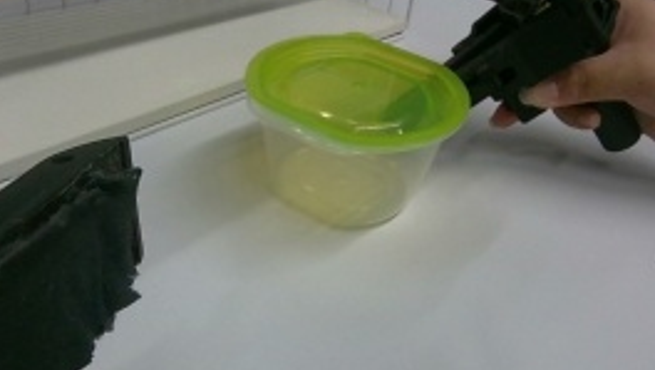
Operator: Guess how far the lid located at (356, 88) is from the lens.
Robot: 284 millimeters
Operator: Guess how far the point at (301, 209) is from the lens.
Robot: 268 millimeters
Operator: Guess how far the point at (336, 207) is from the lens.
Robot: 255 millimeters
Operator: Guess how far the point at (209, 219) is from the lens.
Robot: 257 millimeters
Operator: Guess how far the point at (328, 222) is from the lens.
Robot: 266 millimeters
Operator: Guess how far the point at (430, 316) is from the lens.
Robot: 228 millimeters
